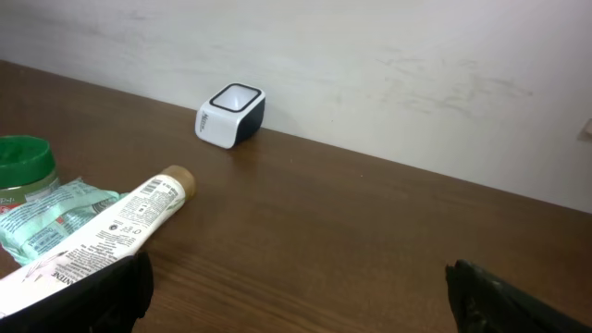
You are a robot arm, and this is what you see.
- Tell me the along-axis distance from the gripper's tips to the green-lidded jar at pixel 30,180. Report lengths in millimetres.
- Roughly 174 mm ahead of the tips.
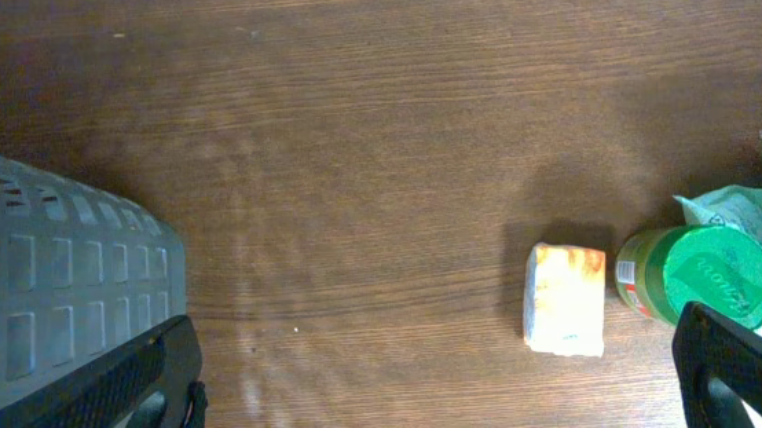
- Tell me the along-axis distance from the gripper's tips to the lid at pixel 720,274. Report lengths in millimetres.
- Roughly 141 mm ahead of the tips.
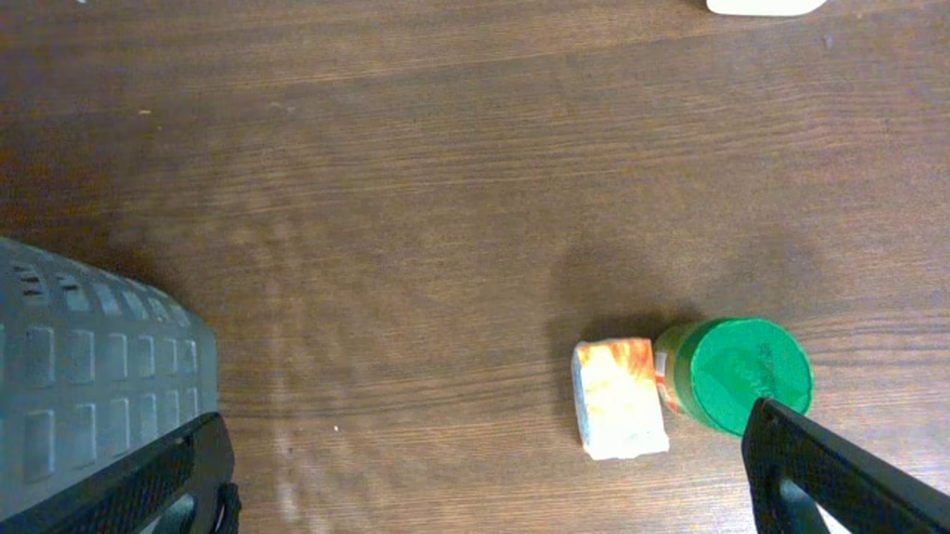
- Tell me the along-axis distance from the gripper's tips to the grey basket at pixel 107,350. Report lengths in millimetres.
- Roughly 126 mm ahead of the tips.
